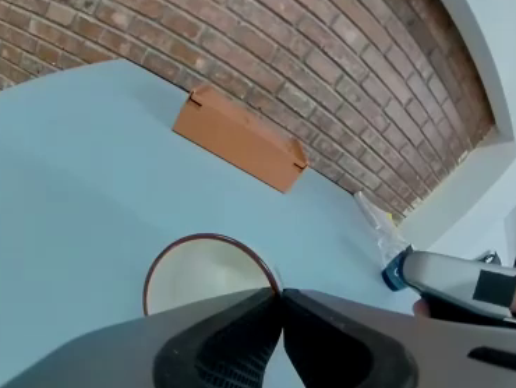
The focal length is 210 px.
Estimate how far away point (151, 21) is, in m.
0.39
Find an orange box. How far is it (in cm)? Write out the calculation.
Position in the image: (239, 140)
Opposite edges: (184, 104), (300, 174)
Size in pixels = √((300 - 184)² + (174 - 104)²) = 135 px
Real size ≈ 23.5 cm
Depth = focal length · real size / size in pixels = 210 · 23.5 / 135 = 36.6 cm
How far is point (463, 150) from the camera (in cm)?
72.9
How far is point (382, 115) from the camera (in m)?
0.61
